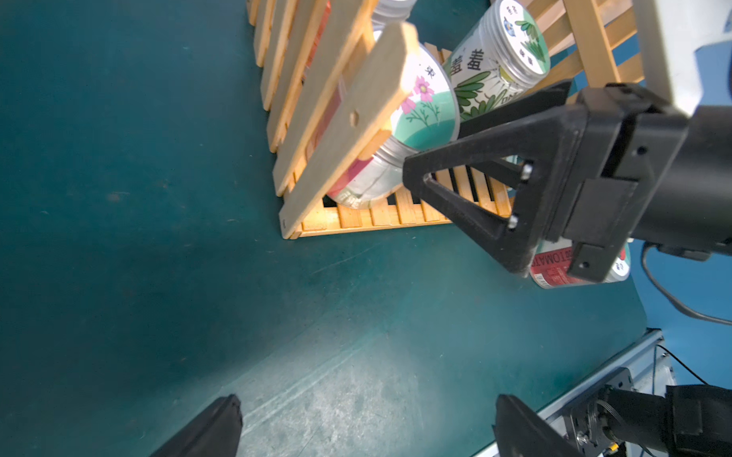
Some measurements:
How much farther away does the red-labelled jar at pixel (556, 271) sit than the spot at pixel (337, 304)? Answer: 11.5 centimetres
how far past the spot at pixel (548, 139) is the spot at pixel (649, 417), depth-wise Answer: 19.8 centimetres
Need the farther of the spot at pixel (233, 389) and the spot at pixel (406, 323) from the camera. Answer: the spot at pixel (406, 323)
Which is the more faraway one, the spot at pixel (145, 319) or the spot at pixel (340, 83)? Answer: the spot at pixel (145, 319)
Tell me the distance between the spot at pixel (548, 139) and the red-labelled jar at pixel (556, 271). Answer: 29.3 centimetres
